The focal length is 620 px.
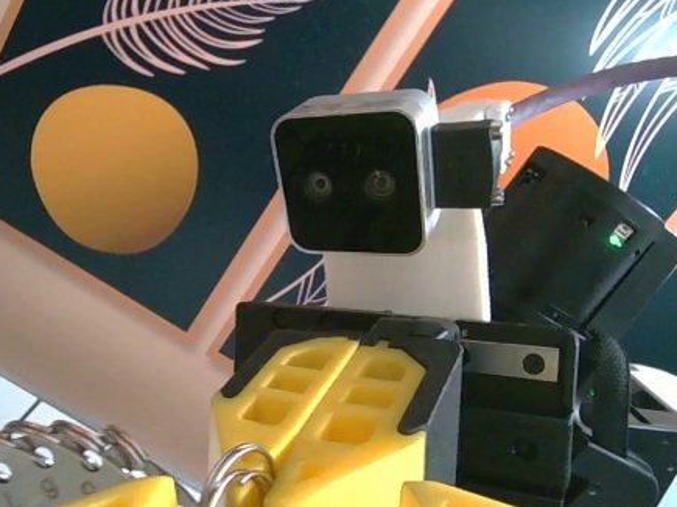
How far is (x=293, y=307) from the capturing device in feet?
0.631

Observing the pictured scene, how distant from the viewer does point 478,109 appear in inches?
7.12

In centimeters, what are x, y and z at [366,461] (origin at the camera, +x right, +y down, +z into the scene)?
(0.5, 4.0, 11.8)

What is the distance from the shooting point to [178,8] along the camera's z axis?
1.941ft

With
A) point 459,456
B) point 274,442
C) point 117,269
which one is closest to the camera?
point 274,442

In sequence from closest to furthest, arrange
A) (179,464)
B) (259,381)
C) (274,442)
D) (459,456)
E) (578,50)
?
1. (274,442)
2. (259,381)
3. (459,456)
4. (578,50)
5. (179,464)

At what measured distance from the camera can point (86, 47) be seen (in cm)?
59.7

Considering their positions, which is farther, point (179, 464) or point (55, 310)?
point (179, 464)

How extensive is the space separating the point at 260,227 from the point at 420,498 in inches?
22.80

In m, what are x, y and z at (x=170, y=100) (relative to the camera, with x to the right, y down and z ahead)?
(-0.169, -0.154, 0.613)

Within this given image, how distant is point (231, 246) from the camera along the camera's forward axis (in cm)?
65.5

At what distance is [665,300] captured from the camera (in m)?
0.686

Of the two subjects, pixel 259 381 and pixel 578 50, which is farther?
pixel 578 50

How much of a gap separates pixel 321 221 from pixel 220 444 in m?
0.079

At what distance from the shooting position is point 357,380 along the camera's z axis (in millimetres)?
146

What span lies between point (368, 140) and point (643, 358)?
0.644m

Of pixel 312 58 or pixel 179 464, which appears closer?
pixel 312 58

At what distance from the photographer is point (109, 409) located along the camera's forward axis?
0.697m

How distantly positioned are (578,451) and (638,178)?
1.568ft

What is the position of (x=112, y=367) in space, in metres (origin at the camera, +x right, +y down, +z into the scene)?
(-0.260, 0.132, 0.684)

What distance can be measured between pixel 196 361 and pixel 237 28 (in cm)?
35.8

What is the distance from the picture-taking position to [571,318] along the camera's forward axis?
0.777 feet

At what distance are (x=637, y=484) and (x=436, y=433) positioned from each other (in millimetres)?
174
